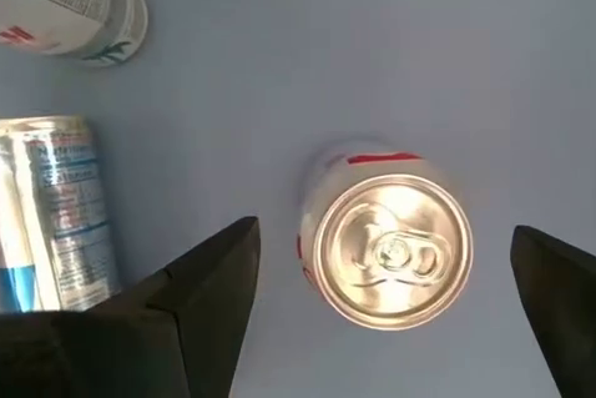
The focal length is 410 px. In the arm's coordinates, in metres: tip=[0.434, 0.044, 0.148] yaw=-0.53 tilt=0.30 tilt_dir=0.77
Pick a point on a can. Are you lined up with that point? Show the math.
Can: pixel (33, 161)
Spot straight below the gripper: (381, 226)
Gap right in the image ≈ -0.153 m
Gap up in the image ≈ 0.018 m
Image right, in the arm's axes = (cos(yaw), sin(yaw)) = (cos(-0.53), sin(-0.53)) = (0.863, -0.506)
Image up, in the arm's axes = (-sin(yaw), cos(yaw)) = (0.506, 0.863)
Move = gap right * image right + gap up * image up = -0.153 * (0.863, -0.506) + 0.018 * (0.506, 0.863) = (-0.123, 0.093) m
Goal = tip + move = (0.434, 0.044) + (-0.123, 0.093) = (0.311, 0.137) m
Length of the move = sqrt((-0.123)^2 + 0.093^2) = 0.154 m
Lined up (within 0.02 m)? 0.154 >= 0.02, so no
